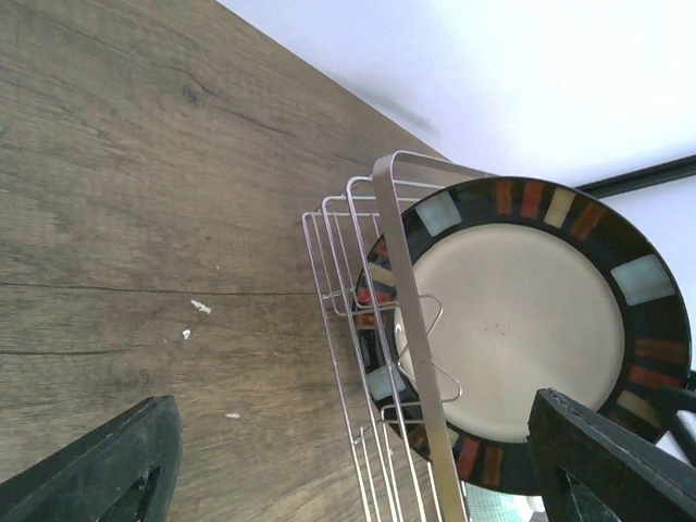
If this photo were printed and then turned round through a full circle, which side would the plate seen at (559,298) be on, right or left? Right.
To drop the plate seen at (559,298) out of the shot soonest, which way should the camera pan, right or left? Left.
